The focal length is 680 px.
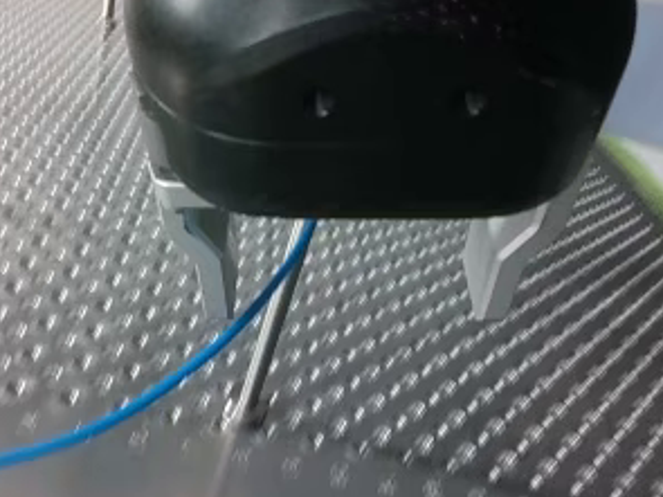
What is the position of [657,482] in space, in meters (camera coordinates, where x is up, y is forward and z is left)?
(-0.111, 0.330, -0.154)

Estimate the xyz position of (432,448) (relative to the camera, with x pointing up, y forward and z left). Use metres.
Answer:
(-0.088, 0.301, -0.044)

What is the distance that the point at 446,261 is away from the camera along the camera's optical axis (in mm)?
454

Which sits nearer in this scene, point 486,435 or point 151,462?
point 151,462

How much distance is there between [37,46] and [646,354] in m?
0.515

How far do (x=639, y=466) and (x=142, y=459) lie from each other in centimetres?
23.6

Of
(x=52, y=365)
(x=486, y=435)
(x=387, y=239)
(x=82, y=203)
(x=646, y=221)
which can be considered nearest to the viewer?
(x=52, y=365)

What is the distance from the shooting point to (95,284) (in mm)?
326

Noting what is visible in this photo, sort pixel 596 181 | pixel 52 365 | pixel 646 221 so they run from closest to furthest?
pixel 52 365 < pixel 646 221 < pixel 596 181

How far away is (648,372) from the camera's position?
16.22 inches

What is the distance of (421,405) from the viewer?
32.3 centimetres

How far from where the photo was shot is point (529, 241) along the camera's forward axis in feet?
0.495

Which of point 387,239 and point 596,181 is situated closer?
point 387,239

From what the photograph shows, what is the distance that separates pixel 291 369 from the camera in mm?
315

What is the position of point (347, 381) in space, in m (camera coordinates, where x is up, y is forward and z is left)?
(-0.063, 0.322, -0.007)

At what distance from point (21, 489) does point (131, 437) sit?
0.043m

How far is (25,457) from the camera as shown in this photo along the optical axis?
0.766 feet

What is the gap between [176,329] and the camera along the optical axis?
1.034ft

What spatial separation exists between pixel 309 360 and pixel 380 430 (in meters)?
0.049

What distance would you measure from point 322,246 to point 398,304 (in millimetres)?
64

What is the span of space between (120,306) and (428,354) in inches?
6.23

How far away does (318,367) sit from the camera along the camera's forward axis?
1.060 feet

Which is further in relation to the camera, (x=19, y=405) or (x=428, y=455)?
(x=428, y=455)
